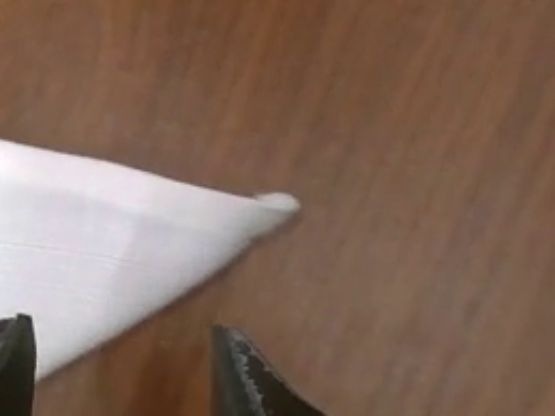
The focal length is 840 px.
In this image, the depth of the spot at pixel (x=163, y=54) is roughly 200 millimetres.
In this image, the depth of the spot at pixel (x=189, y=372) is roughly 193 millimetres.
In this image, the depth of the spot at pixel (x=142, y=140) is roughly 198 millimetres.
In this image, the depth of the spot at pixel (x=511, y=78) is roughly 204 millimetres.
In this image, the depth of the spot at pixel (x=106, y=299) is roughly 192 millimetres.
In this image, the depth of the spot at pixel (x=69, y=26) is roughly 199 millimetres.
